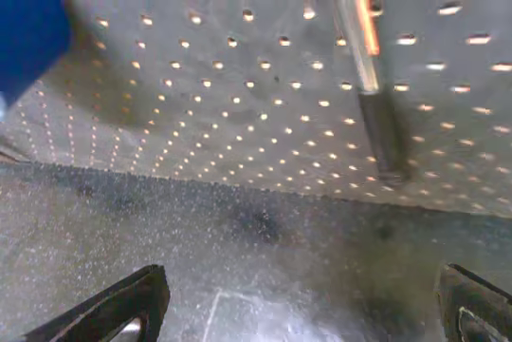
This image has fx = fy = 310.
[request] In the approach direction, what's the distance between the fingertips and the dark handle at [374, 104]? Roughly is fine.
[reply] 8 centimeters.
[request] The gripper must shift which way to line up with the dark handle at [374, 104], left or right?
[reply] Right.
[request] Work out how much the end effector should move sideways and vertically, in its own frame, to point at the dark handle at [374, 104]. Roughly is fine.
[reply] Right by 3 centimeters, up by 3 centimeters.
